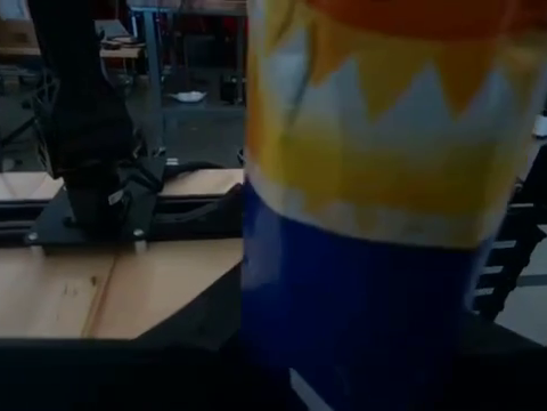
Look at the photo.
Prompt: Estimate how far from the lens the box near (370,228) is.
Response: 0.048 m

Prompt: Is point (89,74) farther from the camera than point (49,243), or is it the other way around?
Response: point (49,243)

Prompt: What is the Euclidean distance between the box near (370,228) and point (32,268)?
Response: 0.433 m

